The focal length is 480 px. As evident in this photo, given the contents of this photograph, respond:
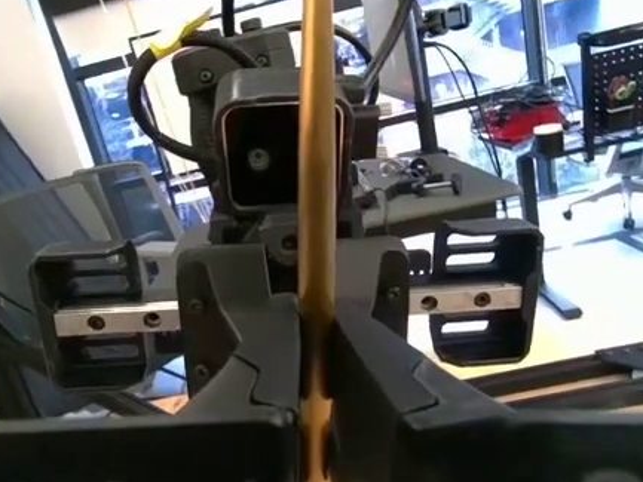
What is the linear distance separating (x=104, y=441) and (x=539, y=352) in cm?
70.7

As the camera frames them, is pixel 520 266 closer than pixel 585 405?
Yes

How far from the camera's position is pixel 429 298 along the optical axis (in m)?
0.186

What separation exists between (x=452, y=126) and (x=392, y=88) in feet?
7.925

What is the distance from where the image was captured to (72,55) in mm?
3020

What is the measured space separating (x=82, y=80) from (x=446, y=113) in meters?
2.473

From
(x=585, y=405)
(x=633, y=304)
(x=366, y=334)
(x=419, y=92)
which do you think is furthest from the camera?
(x=633, y=304)

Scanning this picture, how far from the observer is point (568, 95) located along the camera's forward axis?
7.573 feet

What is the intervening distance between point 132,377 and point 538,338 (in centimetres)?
63.7

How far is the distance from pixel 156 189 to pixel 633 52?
74.85 inches

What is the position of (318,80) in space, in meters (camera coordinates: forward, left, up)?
(0.090, 0.001, 0.030)

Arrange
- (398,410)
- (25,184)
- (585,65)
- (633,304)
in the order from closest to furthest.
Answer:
(398,410) → (585,65) → (633,304) → (25,184)

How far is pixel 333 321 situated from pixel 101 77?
3.552 m

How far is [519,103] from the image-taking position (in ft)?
7.814

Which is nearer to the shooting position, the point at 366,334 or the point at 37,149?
the point at 366,334

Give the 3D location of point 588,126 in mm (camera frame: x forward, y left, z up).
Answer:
(2023, -1069, 462)

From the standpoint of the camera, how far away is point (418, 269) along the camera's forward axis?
0.618 ft

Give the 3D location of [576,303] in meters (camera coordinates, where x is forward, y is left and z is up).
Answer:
(2.366, -1.188, -0.291)

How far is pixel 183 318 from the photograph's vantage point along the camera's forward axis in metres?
0.156

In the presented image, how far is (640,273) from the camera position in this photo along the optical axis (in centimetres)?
249.8

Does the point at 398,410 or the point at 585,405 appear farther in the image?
the point at 585,405

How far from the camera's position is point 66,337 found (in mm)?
173

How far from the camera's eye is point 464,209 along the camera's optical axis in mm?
919
